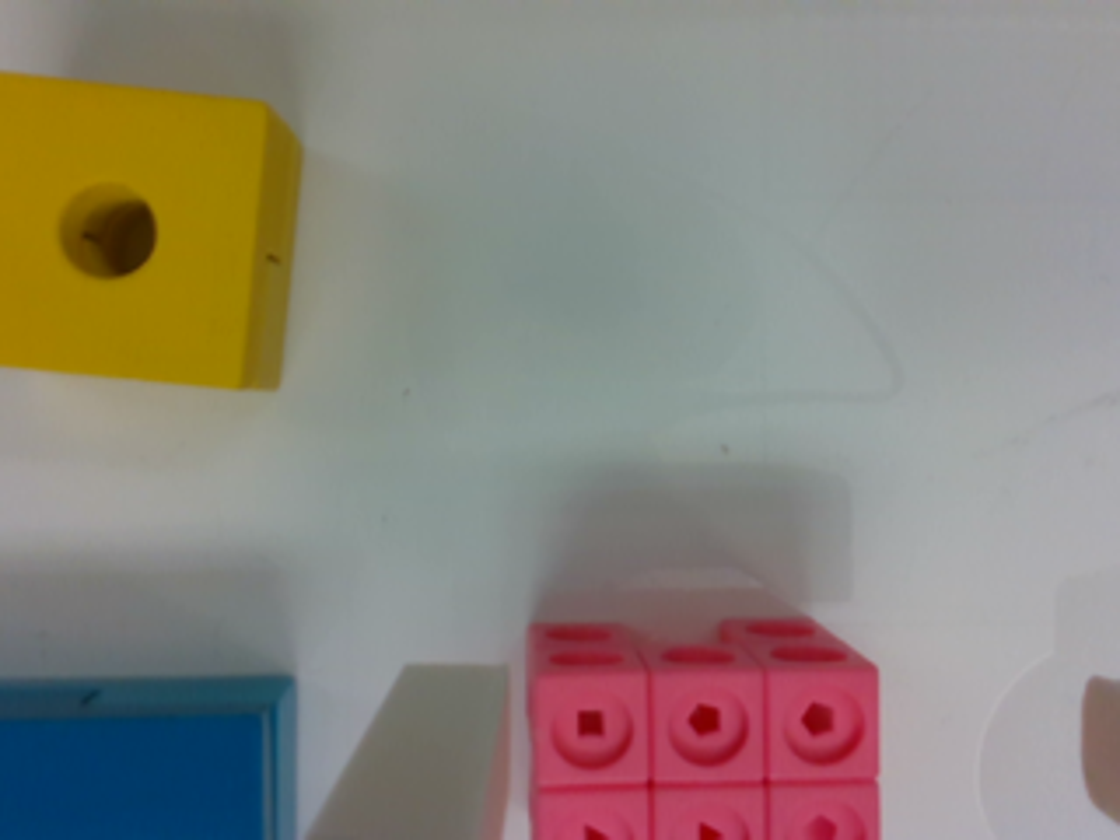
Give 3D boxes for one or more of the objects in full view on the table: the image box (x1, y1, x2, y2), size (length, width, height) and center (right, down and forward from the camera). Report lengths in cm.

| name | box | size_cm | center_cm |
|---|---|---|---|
| pink linking cube block | [528, 640, 651, 788] | [1.9, 1.9, 4.0] | [0.4, 4.9, 19.2] |
| pink linking cube block | [721, 620, 878, 780] | [2.0, 1.9, 3.9] | [4.1, 4.8, 19.4] |
| pink linking cube block | [640, 644, 766, 784] | [1.9, 1.8, 4.0] | [2.3, 4.8, 19.3] |

